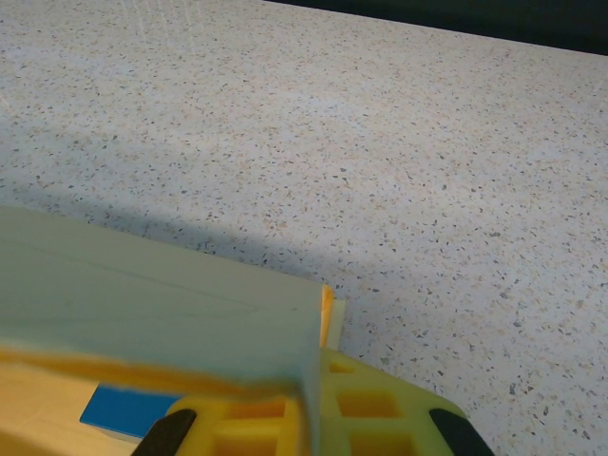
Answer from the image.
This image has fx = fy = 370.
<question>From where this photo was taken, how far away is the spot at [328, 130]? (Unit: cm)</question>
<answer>29.1</answer>
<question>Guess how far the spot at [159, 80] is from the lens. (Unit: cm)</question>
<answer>32.2</answer>
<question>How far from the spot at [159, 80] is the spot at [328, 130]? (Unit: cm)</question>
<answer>15.7</answer>
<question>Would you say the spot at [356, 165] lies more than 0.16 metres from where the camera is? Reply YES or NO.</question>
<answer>YES</answer>
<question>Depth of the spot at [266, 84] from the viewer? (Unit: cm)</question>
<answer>32.6</answer>
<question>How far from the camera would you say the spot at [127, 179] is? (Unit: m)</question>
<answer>0.250</answer>
